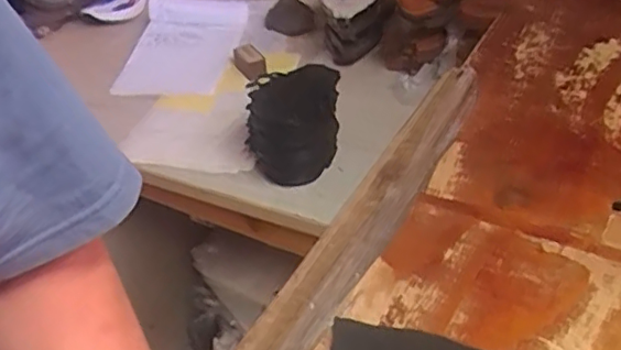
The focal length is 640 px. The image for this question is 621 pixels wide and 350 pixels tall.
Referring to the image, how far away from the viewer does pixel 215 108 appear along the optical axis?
3.441 ft

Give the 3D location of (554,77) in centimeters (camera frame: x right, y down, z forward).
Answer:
(26.4, -10.5, 69.4)

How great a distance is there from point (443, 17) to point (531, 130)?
0.504 metres

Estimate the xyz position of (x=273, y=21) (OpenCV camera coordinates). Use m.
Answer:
(-0.078, -0.323, 1.349)

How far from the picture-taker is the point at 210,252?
144.1 cm

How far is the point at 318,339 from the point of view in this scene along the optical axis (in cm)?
44.2

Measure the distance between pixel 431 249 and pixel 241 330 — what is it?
87.4 centimetres

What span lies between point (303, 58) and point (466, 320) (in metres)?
0.815

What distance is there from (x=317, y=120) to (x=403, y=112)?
25.6 centimetres

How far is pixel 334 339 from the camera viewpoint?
43.8 cm

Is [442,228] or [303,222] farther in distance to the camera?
[303,222]

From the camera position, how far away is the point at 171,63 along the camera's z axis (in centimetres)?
121.5

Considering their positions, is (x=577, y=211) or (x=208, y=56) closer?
(x=577, y=211)

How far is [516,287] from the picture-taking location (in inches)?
18.19

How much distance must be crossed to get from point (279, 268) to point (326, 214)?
54.3 centimetres

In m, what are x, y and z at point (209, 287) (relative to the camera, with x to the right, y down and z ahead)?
(-0.225, 0.252, 1.434)

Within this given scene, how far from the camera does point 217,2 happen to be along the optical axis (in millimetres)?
1352

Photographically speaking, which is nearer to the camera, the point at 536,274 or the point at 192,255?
the point at 536,274

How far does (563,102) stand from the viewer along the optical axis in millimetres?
649

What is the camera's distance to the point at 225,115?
1.024 m

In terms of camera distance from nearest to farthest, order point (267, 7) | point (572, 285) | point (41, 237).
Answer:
point (41, 237), point (572, 285), point (267, 7)

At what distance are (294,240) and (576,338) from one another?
531 mm

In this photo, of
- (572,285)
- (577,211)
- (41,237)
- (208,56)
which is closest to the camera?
(41,237)
